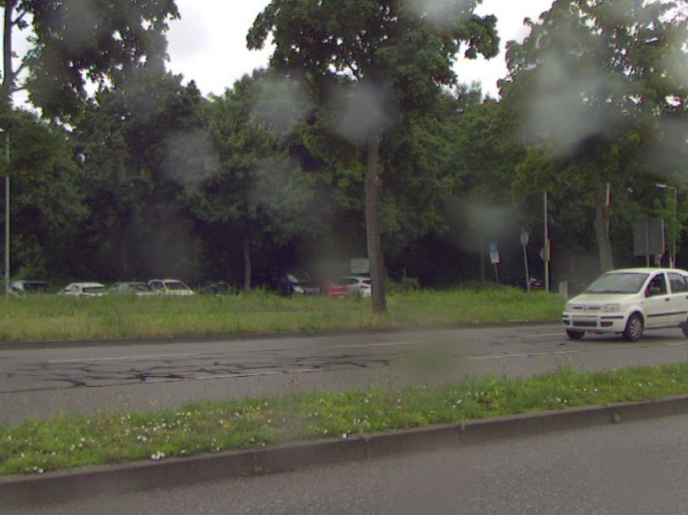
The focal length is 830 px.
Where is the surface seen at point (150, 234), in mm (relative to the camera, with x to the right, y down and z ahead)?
(-10866, -1232, 45428)

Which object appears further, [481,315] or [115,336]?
[481,315]

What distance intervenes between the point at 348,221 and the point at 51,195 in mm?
23355

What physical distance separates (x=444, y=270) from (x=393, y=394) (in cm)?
5854

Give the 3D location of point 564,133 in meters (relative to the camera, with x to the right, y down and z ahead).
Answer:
(7.30, -4.07, 29.81)

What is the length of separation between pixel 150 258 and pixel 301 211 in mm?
9348

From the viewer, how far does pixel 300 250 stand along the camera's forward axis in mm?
53622

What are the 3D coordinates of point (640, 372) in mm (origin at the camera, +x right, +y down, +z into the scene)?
(3136, 1205, 9651)

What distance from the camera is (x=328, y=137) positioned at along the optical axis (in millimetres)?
25228

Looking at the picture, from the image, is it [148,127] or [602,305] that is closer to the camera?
[602,305]

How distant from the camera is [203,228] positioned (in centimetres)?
5197

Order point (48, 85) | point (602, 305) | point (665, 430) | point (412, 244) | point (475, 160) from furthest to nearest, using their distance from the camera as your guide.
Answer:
point (412, 244) → point (475, 160) → point (602, 305) → point (48, 85) → point (665, 430)

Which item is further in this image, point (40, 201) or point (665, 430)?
point (40, 201)

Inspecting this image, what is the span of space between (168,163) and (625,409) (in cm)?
4119

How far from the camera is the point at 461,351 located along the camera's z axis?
1494cm

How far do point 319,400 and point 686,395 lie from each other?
4283 mm

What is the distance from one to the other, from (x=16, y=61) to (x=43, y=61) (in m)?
1.00

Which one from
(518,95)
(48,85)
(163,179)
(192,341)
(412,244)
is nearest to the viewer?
(192,341)

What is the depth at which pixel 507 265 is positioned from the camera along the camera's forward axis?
68241 mm

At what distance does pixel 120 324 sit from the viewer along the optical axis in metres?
18.2

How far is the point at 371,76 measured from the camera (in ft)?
80.9

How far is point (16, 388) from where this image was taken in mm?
9259

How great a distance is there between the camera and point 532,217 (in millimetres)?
68207
